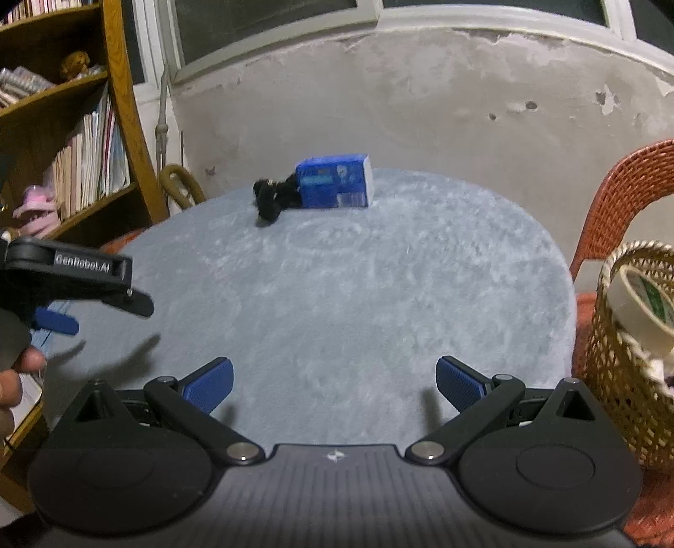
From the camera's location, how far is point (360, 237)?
1.058 ft

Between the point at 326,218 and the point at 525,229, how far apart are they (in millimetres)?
234

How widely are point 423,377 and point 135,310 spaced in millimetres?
184

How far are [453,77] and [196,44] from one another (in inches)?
36.50

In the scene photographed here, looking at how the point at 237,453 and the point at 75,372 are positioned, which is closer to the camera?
the point at 237,453

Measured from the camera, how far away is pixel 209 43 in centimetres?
81.9

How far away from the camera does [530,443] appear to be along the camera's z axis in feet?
0.167

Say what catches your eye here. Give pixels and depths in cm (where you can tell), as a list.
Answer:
- woven basket [632,363]
- wooden bookshelf [122,110]: 56.4 cm
- round grey table [358,295]: 24.1 cm
- orange wicker chair [624,190]
- tape roll [640,304]
- blue tissue pack [335,181]: 38.2 cm

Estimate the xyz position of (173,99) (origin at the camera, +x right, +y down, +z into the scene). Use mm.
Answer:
(-643, -742, 963)

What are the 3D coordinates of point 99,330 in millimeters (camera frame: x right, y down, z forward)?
(-242, 45, 253)

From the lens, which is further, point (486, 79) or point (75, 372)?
point (486, 79)

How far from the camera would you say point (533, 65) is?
536 mm

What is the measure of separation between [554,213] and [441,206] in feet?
2.069

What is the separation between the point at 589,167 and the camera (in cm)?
60.9

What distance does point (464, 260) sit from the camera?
25.8 centimetres

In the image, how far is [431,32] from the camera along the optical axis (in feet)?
1.952

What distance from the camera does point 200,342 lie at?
0.722 feet

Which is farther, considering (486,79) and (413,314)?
(486,79)
